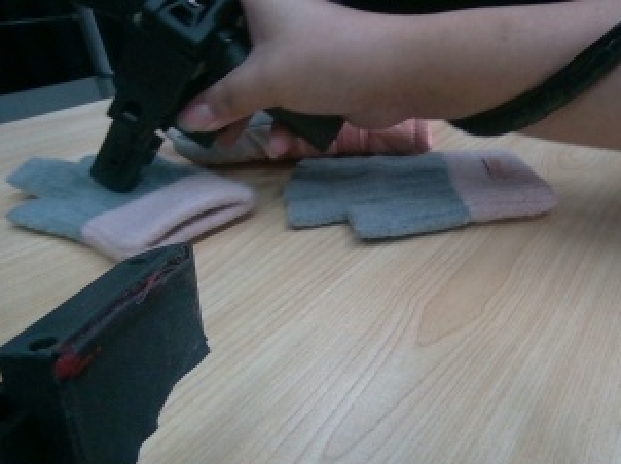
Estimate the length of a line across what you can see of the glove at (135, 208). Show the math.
Actual size ~ 14.0 cm
Opposite edges: (17, 205), (247, 212)
Size in pixels = sqrt((247 - 17)**2 + (212 - 205)**2) = 230 px
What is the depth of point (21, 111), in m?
1.048
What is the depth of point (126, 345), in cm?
7.0
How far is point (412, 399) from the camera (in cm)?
15.8
